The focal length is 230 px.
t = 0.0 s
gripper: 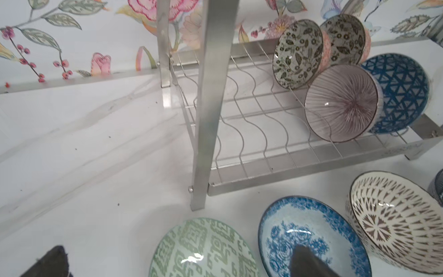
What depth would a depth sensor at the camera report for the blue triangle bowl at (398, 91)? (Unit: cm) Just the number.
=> 38.4
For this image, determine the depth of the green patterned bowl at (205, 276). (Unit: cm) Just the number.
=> 29.7
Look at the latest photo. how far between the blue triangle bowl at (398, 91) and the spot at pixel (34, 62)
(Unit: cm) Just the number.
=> 67.6
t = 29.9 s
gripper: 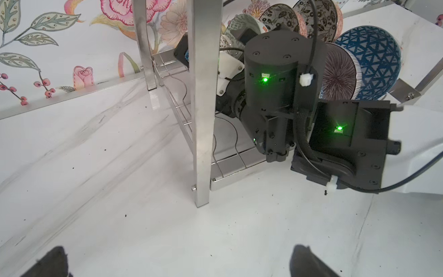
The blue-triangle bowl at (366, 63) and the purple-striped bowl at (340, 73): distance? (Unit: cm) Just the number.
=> 4.5
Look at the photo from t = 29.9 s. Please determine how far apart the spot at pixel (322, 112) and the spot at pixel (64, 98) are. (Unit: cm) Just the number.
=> 51.5
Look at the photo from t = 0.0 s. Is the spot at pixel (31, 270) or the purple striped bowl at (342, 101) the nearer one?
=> spot at pixel (31, 270)
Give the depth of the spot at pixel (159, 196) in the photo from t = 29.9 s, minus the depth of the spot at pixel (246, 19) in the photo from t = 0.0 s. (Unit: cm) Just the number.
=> -19.6
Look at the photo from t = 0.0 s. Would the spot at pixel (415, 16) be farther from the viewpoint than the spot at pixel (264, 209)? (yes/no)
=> yes
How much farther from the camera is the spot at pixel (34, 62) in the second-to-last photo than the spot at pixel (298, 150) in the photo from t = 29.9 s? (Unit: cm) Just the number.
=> 18.2
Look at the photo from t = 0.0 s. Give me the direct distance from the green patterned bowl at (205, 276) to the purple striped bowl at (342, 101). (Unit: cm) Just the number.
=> 33.4
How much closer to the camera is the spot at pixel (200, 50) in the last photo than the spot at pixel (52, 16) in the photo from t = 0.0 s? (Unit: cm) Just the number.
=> 24.0
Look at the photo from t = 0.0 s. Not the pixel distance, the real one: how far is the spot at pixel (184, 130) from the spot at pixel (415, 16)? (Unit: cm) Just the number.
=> 71.5
